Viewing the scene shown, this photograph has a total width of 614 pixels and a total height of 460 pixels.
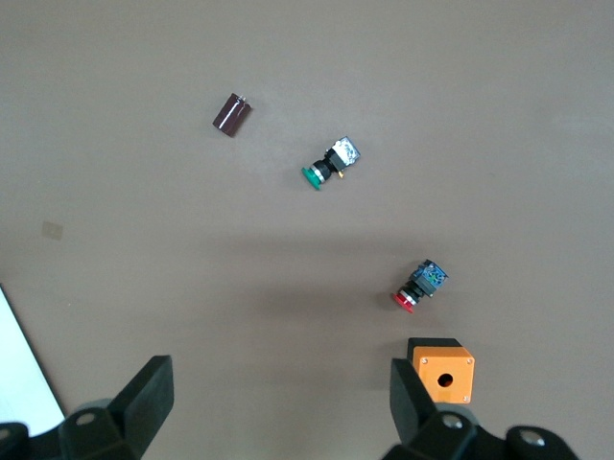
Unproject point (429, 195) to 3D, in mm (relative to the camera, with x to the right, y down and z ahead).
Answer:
(174, -53, 540)

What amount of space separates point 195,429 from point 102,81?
0.548 metres

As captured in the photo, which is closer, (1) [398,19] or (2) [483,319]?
(1) [398,19]

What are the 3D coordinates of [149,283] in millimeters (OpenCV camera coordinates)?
(-242, 78, 559)

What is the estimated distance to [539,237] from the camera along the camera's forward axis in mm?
550

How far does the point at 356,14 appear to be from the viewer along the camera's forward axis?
50.1 centimetres

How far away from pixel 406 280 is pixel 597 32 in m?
0.431

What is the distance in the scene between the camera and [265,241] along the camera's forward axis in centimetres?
54.9

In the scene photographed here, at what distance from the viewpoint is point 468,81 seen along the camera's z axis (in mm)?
515

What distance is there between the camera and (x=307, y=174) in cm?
51.0

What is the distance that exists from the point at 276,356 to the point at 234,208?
238 mm

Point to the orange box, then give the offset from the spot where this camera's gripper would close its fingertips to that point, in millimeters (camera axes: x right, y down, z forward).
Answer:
(441, 371), offset (196, 136, 353)

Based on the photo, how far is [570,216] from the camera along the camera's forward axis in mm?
545

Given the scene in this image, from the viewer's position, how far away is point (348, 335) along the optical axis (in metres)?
0.573

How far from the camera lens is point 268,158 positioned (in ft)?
1.742

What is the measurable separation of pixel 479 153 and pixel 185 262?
0.457 metres

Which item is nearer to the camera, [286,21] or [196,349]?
[286,21]
